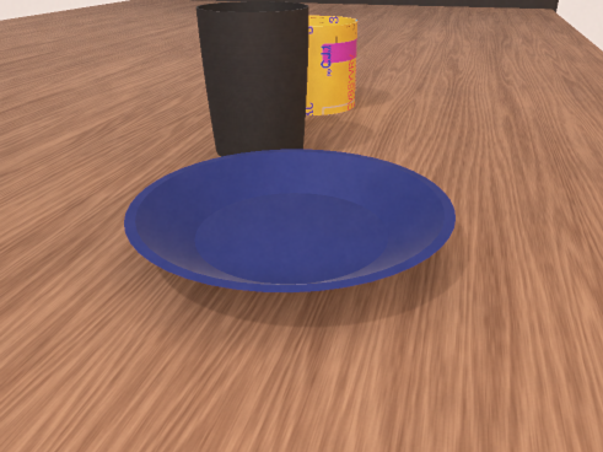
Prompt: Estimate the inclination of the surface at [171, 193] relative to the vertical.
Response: 57 deg

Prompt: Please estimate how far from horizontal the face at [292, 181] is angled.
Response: 32 deg

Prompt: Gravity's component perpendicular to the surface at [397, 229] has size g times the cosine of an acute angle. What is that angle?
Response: 32 deg

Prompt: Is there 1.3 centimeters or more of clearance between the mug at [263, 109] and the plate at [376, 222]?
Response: yes

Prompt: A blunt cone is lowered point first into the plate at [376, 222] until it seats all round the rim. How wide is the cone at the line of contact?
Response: 14.6 centimeters

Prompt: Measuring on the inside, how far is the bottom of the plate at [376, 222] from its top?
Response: 1.6 centimeters

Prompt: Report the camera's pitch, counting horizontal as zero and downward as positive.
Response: 27 deg

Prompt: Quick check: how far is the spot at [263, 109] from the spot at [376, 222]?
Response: 11.8 centimeters

